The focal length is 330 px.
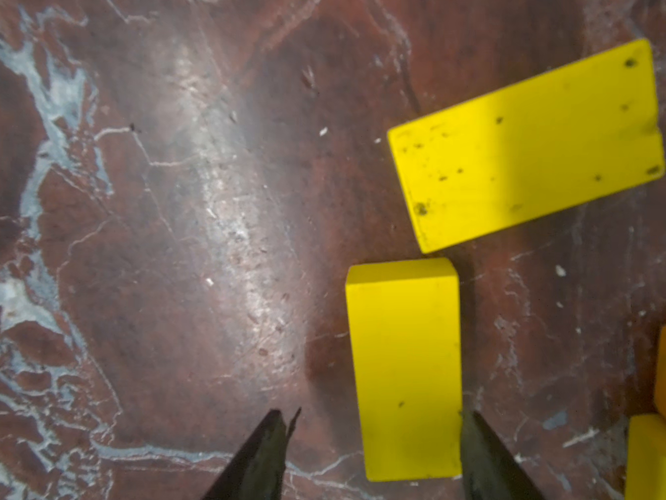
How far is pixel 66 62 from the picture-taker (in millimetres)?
98

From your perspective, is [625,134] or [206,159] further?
[206,159]

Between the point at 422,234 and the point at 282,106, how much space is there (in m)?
0.050

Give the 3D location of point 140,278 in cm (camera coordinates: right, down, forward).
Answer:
(-5.9, 0.8, 11.3)

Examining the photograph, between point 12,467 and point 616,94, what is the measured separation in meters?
0.222

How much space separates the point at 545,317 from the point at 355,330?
0.060 meters

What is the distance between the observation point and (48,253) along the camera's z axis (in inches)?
4.51

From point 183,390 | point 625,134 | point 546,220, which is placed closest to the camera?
point 625,134

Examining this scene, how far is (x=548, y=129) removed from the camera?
0.234 feet

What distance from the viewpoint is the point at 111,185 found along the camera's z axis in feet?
0.347

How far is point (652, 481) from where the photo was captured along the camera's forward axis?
9.5 cm

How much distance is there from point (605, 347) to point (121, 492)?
0.177 meters

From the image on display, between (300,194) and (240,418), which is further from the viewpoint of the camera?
(240,418)

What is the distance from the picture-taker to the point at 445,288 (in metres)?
0.085

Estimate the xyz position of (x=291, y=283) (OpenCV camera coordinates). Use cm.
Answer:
(-1.2, 1.0, 10.7)

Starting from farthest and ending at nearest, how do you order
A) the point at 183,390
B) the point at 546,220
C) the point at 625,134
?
the point at 183,390 → the point at 546,220 → the point at 625,134

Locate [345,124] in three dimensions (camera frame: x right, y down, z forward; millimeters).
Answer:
(4, -33, 92)

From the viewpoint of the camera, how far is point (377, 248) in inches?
3.93

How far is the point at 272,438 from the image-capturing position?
0.289ft

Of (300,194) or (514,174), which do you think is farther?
(300,194)

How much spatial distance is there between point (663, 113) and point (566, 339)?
0.066m

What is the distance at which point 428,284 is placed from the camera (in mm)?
86
